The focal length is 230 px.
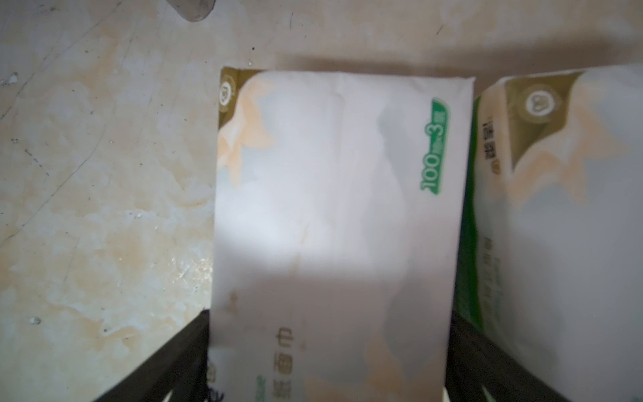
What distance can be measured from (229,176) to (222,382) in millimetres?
69

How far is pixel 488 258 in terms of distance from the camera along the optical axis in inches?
3.34

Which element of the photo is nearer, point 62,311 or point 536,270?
point 536,270

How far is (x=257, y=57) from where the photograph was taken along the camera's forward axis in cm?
12.9

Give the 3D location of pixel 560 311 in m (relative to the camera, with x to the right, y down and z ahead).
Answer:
(0.074, 0.033, 0.070)

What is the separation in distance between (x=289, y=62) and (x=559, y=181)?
128 millimetres

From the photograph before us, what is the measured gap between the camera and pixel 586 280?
0.225 ft

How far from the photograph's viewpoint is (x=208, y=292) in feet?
0.448

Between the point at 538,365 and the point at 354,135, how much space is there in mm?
93

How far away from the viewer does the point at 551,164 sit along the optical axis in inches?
2.72

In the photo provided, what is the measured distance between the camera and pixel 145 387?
0.060 meters

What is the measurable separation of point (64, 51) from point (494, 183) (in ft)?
0.782

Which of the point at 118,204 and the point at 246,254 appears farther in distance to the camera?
the point at 118,204

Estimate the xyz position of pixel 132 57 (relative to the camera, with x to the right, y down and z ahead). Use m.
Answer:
(-0.114, -0.078, 0.134)

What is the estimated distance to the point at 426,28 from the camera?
12.2cm

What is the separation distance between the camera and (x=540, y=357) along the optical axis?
73 millimetres

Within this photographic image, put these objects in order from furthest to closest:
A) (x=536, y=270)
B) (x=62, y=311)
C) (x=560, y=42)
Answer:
1. (x=62, y=311)
2. (x=560, y=42)
3. (x=536, y=270)

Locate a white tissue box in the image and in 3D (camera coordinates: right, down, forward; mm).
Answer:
(334,195), at (3, -1, 74)
